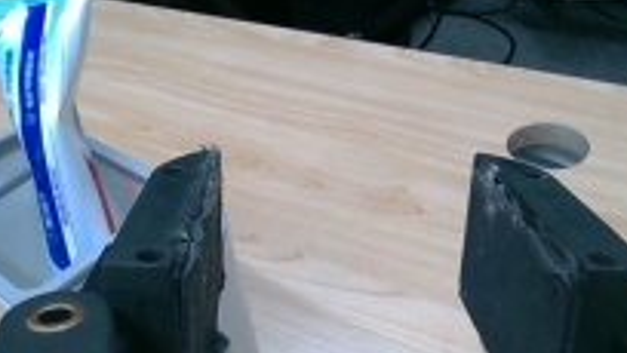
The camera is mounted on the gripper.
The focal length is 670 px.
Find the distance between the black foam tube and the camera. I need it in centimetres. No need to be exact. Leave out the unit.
Not found.
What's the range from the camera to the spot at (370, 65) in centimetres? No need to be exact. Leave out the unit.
54
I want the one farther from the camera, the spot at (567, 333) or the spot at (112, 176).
spot at (112, 176)
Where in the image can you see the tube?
(44, 118)
